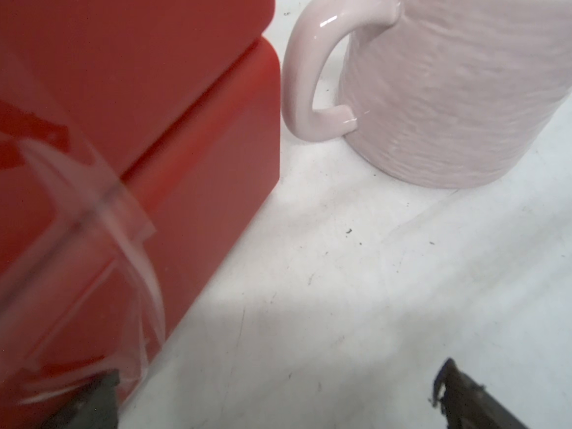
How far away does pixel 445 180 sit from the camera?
0.166 meters

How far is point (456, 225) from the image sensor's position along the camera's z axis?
16.1 cm

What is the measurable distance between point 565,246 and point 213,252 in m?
0.164

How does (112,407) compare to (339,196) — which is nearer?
(112,407)

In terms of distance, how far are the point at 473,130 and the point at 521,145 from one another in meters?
0.033

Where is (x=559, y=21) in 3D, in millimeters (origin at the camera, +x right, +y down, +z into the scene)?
(88, -58, 105)

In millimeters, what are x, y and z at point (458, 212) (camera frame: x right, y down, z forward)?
(86, -1, 165)

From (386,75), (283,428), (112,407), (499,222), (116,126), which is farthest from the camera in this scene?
(499,222)

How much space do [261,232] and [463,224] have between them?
99 millimetres

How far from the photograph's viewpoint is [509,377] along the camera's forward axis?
130 millimetres

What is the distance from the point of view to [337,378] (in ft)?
0.425

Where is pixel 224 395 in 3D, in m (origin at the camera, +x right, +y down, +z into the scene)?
(-0.023, 0.064, 0.126)

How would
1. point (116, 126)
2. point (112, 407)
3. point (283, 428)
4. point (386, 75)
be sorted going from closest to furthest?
point (116, 126) < point (112, 407) < point (283, 428) < point (386, 75)

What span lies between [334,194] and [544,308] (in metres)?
0.102

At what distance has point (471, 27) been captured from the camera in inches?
4.43

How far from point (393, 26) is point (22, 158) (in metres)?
0.128

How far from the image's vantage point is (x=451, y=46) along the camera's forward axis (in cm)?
11.9

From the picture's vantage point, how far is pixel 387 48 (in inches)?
5.32

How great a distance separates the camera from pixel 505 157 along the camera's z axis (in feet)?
0.518

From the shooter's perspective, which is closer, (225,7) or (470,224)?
(225,7)

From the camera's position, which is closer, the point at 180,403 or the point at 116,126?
the point at 116,126

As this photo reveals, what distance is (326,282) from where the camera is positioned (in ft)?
0.480

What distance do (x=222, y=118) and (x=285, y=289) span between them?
0.252 feet
